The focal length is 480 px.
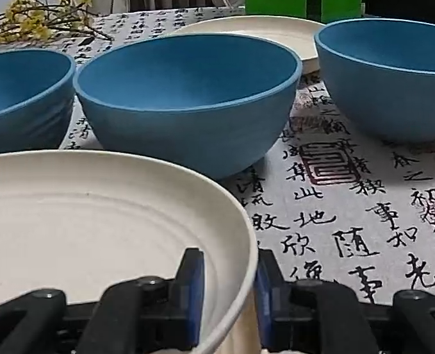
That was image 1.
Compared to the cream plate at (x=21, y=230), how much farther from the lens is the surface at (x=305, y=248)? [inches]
2.7 inches
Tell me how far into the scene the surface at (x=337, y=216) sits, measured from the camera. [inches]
11.3 inches
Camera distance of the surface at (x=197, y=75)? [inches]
15.0 inches
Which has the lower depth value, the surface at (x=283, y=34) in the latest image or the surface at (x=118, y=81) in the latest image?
the surface at (x=118, y=81) in the latest image
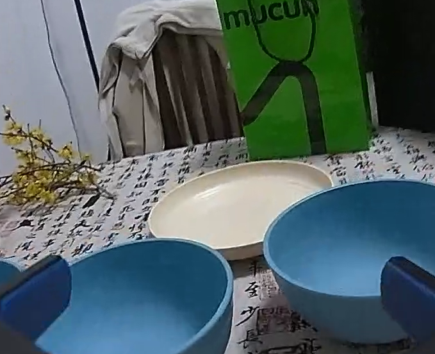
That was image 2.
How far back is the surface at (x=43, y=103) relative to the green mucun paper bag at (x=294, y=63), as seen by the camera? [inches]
51.2 inches
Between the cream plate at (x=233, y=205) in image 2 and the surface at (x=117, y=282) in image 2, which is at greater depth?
the cream plate at (x=233, y=205) in image 2
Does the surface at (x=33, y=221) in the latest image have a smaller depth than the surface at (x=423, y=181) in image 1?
no
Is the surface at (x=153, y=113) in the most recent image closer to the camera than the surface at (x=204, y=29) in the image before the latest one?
no
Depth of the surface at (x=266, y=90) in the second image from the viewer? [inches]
25.5 inches
